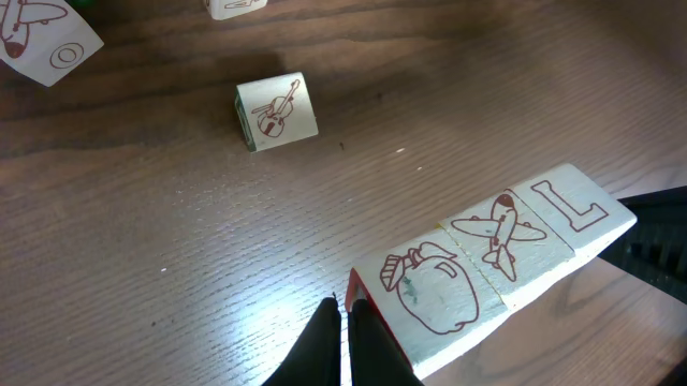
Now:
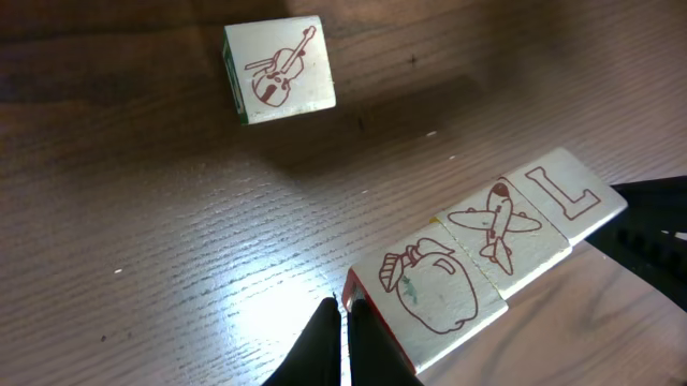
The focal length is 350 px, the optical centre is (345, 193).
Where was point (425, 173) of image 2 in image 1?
[398, 181]
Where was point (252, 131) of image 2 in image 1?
[259, 156]
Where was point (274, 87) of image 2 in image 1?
[273, 124]
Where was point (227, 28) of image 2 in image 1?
[238, 86]
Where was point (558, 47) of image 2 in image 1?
[499, 74]
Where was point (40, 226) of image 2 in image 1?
[108, 237]
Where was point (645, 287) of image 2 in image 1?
[615, 273]
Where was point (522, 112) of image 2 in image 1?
[475, 127]
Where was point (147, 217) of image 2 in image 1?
[184, 227]
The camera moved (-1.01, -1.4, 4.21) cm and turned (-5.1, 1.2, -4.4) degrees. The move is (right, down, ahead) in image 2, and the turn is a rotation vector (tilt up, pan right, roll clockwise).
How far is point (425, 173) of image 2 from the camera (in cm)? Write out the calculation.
Same point in image 1: (398, 181)
Lens distortion: small
With the camera's turn undone = (398, 181) rotated by (5.1, -1.2, 4.4) degrees = (393, 154)
Shift in x = 393 - 425 = -32 px
Pixels from centre = 393 - 345 = 48 px
Depth = (focal length * move right - pixels from centre * move ahead) / shift = (350 * (-1.01) - 48 * 4.21) / (-32) = (-353.5 - 202.08) / (-32) = -555.58 / (-32) = 17.4 cm
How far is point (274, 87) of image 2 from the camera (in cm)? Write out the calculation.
Same point in image 1: (273, 124)
Lens distortion: small
With the camera's turn undone = (273, 124) rotated by (5.1, -1.2, 4.4) degrees = (270, 85)
Shift in x = 270 - 274 = -4 px, too small to triangulate
Estimated depth ≈ 11.0 cm
